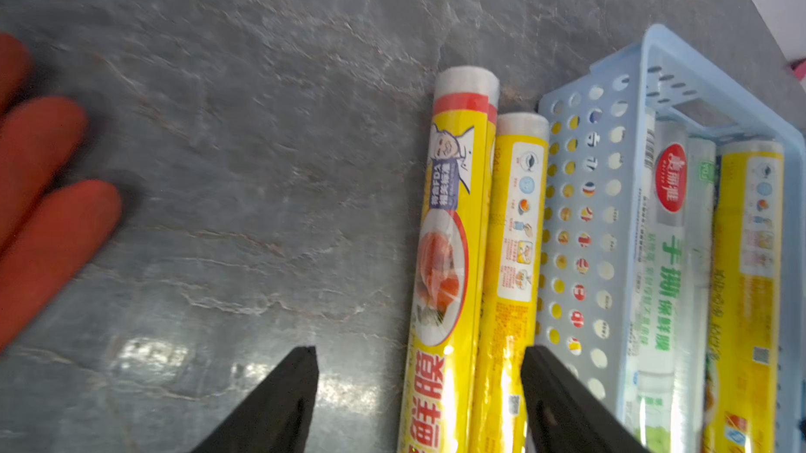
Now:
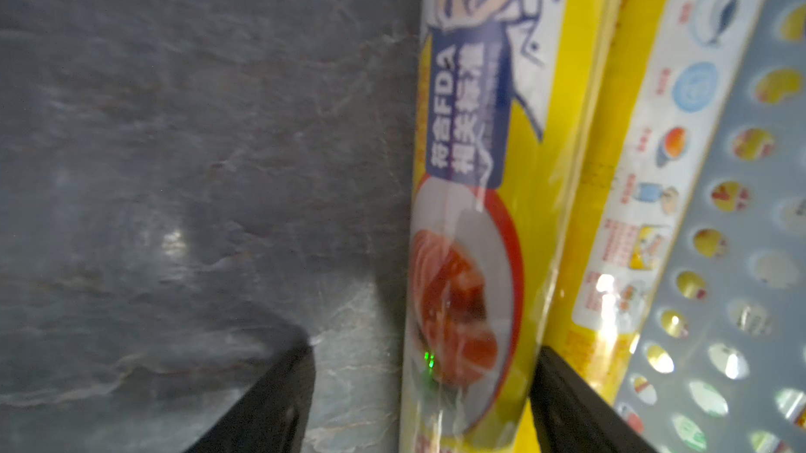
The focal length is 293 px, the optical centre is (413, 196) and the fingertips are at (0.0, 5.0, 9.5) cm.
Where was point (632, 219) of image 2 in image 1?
[515, 237]
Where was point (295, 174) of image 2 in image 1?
[368, 212]
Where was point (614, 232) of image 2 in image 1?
[508, 244]
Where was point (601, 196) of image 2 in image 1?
[501, 229]
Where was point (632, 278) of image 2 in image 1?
[520, 268]
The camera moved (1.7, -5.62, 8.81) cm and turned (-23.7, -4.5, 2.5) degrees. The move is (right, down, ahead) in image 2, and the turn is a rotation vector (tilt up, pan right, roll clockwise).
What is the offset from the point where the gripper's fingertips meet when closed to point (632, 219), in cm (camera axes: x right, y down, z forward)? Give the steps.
In image 1: (515, 237)
Lens distortion: small
Without the rotation = (515, 237) rotated by (23.7, 4.5, -2.5) degrees = (545, 107)
Parallax in y = 107 − 219 = -112 px
Pixels from centre = 107 − 196 = -89 px
Depth = (focal length × move down − pixels from centre × move ahead) / parallax = (293 × (-5.62) − (-89) × 8.81) / (-112) = (-1646.66 − (-784.09)) / (-112) = -862.57 / (-112) = 7.7 cm
Right of the camera = (x − centre x) × depth / focal length = (632 − 413) × 7.7 / 293 = 5.8 cm
Down from the camera = (y − centre y) × depth / focal length = (219 − 196) × 7.7 / 293 = 0.6 cm
From the fingertips = (right, down, depth) − fingertips = (5.8, 0.6, 7.7) − (0.0, 5.0, 9.5) = (5.8, -4.4, -1.8) cm
Between the fingers? no
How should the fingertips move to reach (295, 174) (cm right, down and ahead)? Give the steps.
In image 1: (368, 212)
Lens distortion: small
Without the rotation = (368, 212) rotated by (23.7, 4.5, -2.5) degrees = (388, 88)
Parallax in x = 388 − 295 = 93 px
Pixels from centre = 388 − 413 = -25 px
Depth = (focal length × move right − pixels from centre × move ahead) / parallax = (293 × 1.7 − (-25) × 8.81) / 93 = (498.1 − (-220.25)) / 93 = 718.35 / 93 = 7.7 cm
Right of the camera = (x − centre x) × depth / focal length = (295 − 413) × 7.7 / 293 = -3.1 cm
Down from the camera = (y − centre y) × depth / focal length = (174 − 196) × 7.7 / 293 = -0.6 cm
From the fingertips = (right, down, depth) − fingertips = (-3.1, -0.6, 7.7) − (0.0, 5.0, 9.5) = (-3.1, -5.6, -1.8) cm
Between the fingers? no
